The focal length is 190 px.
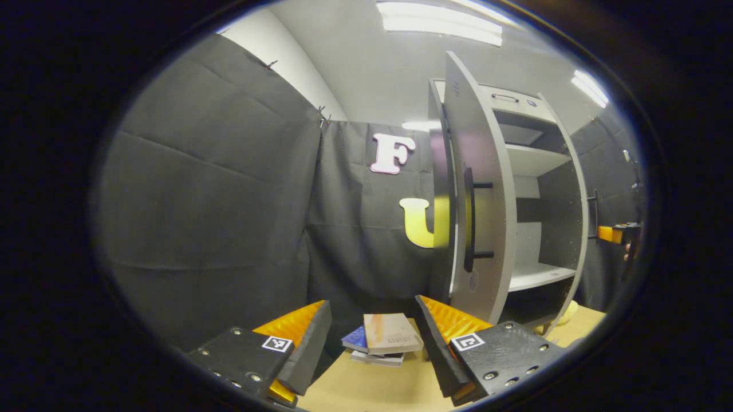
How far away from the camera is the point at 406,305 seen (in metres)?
0.819

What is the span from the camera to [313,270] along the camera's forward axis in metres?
0.864

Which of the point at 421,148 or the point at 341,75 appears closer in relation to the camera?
the point at 421,148

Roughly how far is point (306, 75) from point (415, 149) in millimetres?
1490

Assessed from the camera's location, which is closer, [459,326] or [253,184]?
[459,326]

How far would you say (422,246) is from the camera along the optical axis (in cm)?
88.0

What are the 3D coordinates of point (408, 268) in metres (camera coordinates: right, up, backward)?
(0.214, -0.342, -0.877)

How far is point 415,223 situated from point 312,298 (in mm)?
715

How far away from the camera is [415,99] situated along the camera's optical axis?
2.111 metres

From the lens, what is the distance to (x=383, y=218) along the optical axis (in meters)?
0.972

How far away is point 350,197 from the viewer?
989 mm

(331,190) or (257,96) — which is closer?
(257,96)

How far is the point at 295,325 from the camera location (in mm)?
93

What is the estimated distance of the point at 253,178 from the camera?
618mm

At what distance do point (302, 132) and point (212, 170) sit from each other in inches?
25.29

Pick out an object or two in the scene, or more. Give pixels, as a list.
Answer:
- tan table (355, 392)

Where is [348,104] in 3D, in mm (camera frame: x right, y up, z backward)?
(-277, 1802, -2339)

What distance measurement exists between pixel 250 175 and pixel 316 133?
647 millimetres
